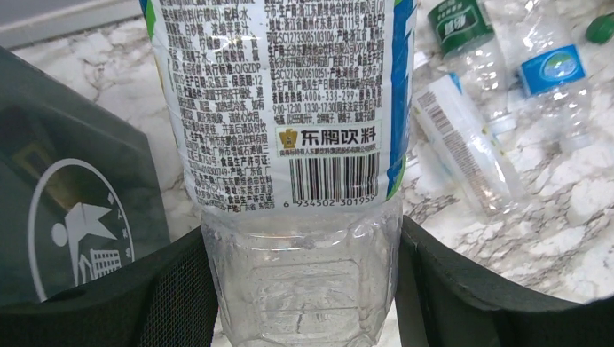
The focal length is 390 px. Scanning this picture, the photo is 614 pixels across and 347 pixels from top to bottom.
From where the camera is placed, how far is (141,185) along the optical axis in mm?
411

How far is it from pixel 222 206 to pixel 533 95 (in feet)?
1.537

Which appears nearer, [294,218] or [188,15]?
[188,15]

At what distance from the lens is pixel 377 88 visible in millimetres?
81

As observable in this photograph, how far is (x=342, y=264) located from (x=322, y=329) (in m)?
0.026

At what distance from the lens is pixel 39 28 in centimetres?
49.7

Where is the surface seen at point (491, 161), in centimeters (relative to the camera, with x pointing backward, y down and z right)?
(-40.5, -1.2, 20.0)

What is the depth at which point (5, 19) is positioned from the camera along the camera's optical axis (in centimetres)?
48.8

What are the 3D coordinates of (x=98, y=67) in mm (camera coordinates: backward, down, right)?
(-489, -131, -258)

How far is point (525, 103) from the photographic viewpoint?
470mm

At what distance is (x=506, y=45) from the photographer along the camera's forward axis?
476 mm

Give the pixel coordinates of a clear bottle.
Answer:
(290, 115)

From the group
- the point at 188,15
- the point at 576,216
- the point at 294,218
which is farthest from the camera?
the point at 576,216

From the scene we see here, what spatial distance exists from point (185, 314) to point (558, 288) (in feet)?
1.646

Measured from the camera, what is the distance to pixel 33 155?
0.239m

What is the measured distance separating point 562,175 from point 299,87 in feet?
1.639

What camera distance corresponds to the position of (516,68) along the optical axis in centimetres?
47.4

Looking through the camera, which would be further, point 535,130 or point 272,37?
point 535,130
